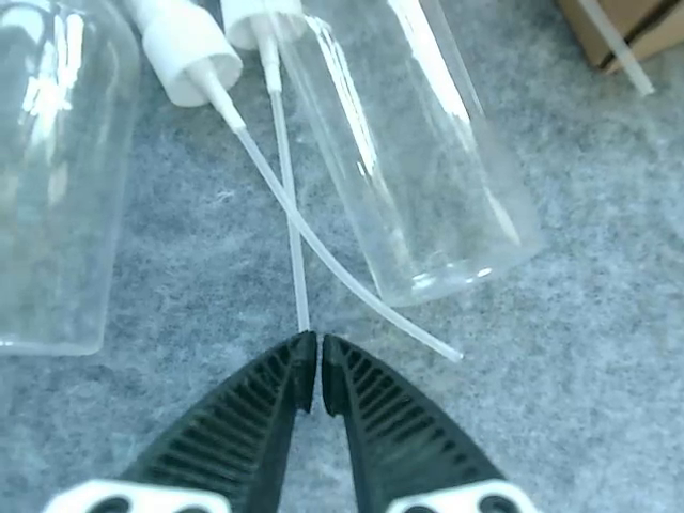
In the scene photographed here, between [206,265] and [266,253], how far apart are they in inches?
0.69

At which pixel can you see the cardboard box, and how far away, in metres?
(657, 19), 0.120 metres

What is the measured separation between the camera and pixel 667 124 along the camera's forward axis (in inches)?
5.69

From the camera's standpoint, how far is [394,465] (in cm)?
8.4

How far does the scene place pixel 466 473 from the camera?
0.082 metres

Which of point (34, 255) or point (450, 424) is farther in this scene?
point (34, 255)

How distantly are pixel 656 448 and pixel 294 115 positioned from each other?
0.140m

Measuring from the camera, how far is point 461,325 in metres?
0.137

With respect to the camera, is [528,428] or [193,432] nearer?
[193,432]

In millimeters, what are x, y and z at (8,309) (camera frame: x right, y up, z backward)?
(-99, -15, -138)

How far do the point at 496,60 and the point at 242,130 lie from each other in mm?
80

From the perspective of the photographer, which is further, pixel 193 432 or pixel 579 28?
pixel 579 28

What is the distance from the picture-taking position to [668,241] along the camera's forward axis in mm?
140

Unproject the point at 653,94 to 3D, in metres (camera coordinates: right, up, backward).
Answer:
(0.090, 0.049, -0.146)

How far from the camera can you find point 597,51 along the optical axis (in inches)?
5.58

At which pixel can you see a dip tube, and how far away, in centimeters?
(285, 182), 14.2 centimeters

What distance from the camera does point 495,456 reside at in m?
0.132

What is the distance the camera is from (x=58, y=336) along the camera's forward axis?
0.136m

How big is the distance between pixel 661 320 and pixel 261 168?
12.2cm
